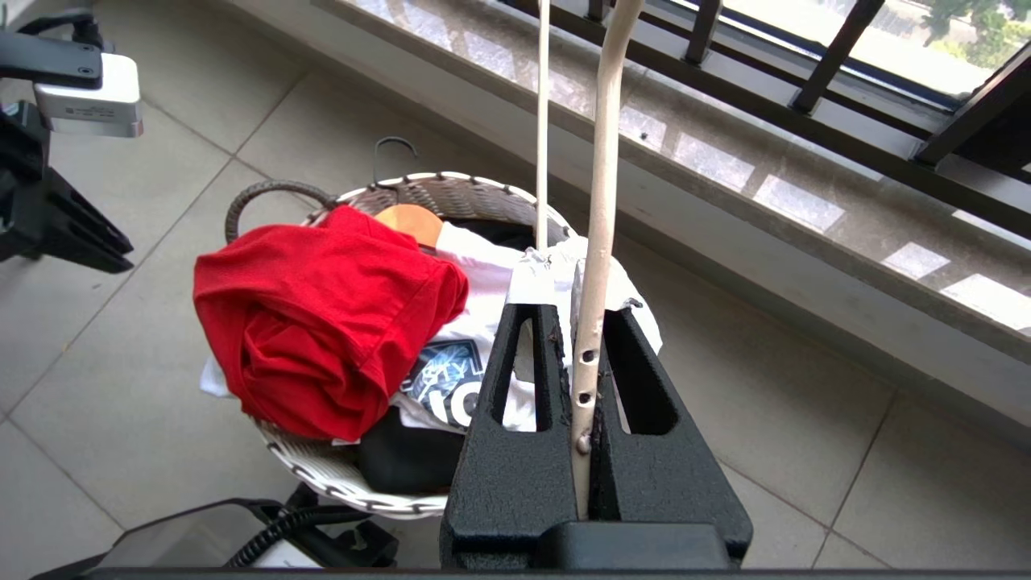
Prompt: How wide is the garment @ column 324, row 300, so I know how far to open the claw? Say it as you would aloud.
Response: twenty centimetres

Prompt: How far off is the small round white-rimmed laundry basket @ column 460, row 196 from whoever took this picture? Say it as you would aloud.
Response: fifty-eight centimetres

Prompt: If I'm looking through this camera, how far away is the garment @ column 324, row 300? Say it as you would aloud.
Response: forty-three centimetres

